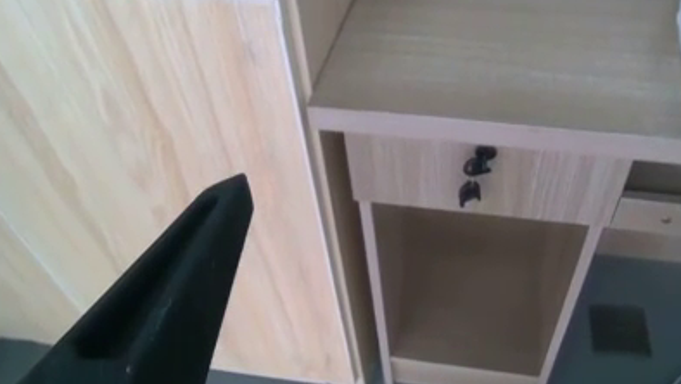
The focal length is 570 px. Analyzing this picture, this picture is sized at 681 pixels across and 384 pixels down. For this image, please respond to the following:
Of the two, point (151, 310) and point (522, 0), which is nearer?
point (151, 310)

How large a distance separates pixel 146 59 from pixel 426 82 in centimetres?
24.8

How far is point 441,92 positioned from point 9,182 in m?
0.505

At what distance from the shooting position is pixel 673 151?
455 mm

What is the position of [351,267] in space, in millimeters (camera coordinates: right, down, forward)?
(16, 98, 727)

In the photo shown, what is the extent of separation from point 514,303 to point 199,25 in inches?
26.94

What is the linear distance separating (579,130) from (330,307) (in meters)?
0.411

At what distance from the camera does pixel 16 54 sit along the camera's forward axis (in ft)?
1.814

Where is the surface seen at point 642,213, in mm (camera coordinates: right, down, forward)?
(301, 22, 531)

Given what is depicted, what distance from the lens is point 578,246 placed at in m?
0.631

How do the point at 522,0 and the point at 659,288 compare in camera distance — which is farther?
the point at 659,288

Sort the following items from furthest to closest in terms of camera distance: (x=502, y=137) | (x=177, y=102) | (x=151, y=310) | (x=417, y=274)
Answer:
(x=417, y=274), (x=177, y=102), (x=502, y=137), (x=151, y=310)

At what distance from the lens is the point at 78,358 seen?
85mm

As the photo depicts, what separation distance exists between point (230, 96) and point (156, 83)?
0.222 feet

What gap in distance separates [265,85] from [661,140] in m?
0.346

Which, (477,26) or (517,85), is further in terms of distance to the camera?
(477,26)

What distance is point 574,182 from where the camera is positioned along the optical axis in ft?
1.715

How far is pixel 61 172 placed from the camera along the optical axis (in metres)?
0.660

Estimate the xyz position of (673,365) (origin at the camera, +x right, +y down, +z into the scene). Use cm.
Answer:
(59.3, 31.1, 92.9)

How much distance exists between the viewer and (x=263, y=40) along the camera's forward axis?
48.1 centimetres

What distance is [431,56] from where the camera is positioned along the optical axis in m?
0.554

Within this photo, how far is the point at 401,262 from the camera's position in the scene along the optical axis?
0.867 metres

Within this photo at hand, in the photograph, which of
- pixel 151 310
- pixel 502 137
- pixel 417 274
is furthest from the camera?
pixel 417 274
